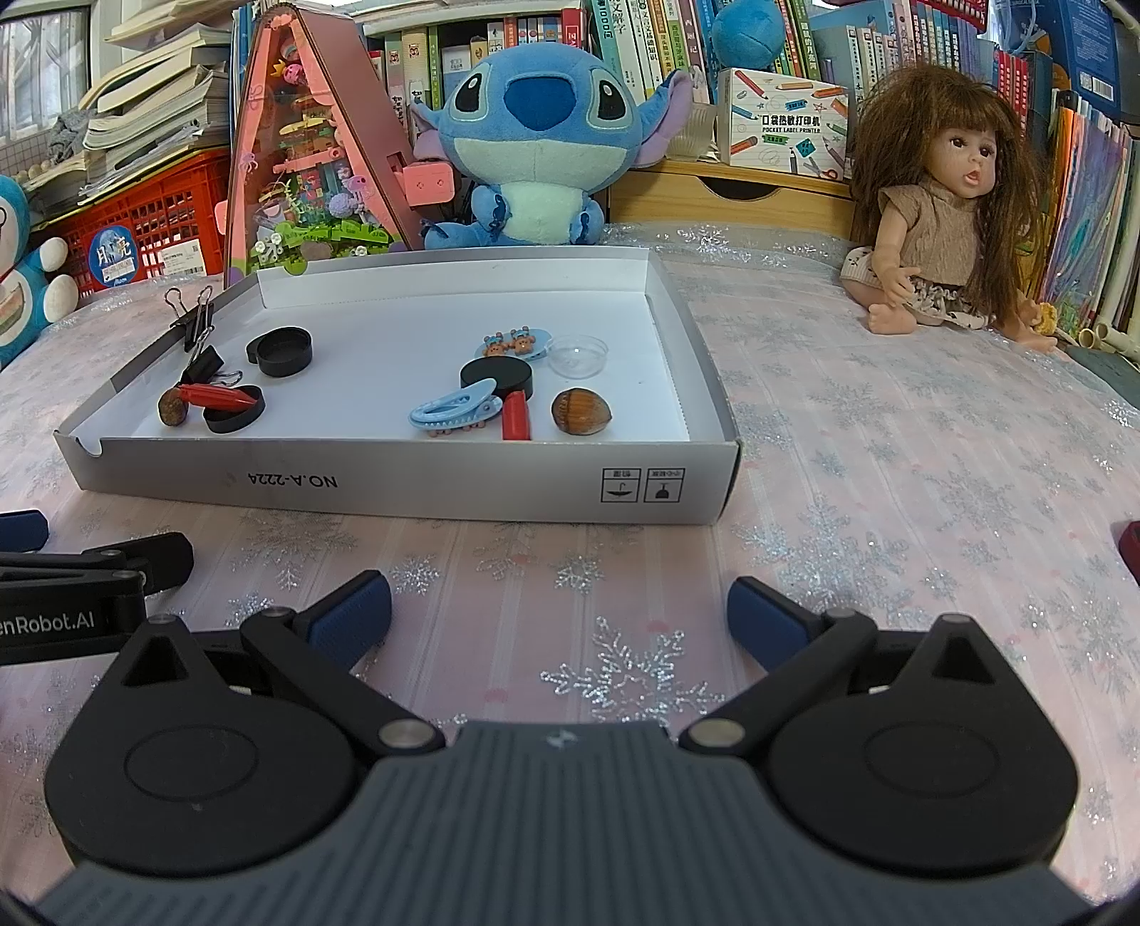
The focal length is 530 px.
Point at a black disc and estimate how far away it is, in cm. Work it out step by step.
Position in the image: (497, 376)
Endpoints: (460, 376), (532, 376)
Span in the image = 532 - 460 = 72 px
Real span ≈ 3.3 cm
Distance from the camera = focal length * real span / span in the image = 530 * 3.3 / 72 = 24.3 cm
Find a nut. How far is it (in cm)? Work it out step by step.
Position in the image: (581, 412)
Endpoints: (553, 421), (607, 403)
Span in the image = sqrt((607 - 553)^2 + (421 - 403)^2) = 57 px
Real span ≈ 2.3 cm
Distance from the camera = focal length * real span / span in the image = 530 * 2.3 / 57 = 21.4 cm
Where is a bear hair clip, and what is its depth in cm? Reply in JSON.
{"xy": [511, 344], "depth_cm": 26.6}
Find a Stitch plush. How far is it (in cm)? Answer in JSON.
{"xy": [531, 143], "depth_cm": 31.2}
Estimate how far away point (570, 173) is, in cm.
33.4
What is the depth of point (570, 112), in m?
0.302
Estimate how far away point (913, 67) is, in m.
0.265
